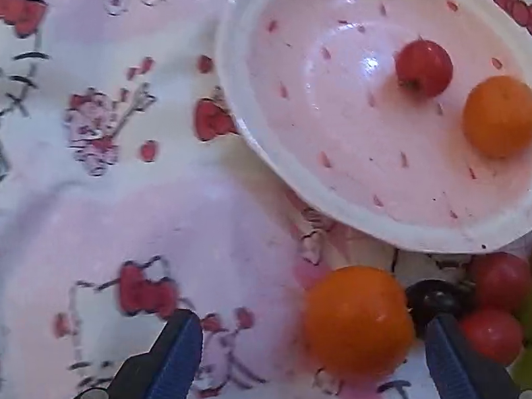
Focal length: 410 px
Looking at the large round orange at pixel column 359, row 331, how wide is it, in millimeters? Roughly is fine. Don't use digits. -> forty millimetres
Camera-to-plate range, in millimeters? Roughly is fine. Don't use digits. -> two hundred eleven millimetres
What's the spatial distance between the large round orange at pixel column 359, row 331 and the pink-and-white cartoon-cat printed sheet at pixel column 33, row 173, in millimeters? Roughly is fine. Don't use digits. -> one hundred forty-nine millimetres
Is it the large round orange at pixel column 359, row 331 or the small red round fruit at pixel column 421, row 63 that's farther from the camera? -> the small red round fruit
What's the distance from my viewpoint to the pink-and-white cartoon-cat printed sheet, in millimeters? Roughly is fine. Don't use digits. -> one hundred forty-six millimetres
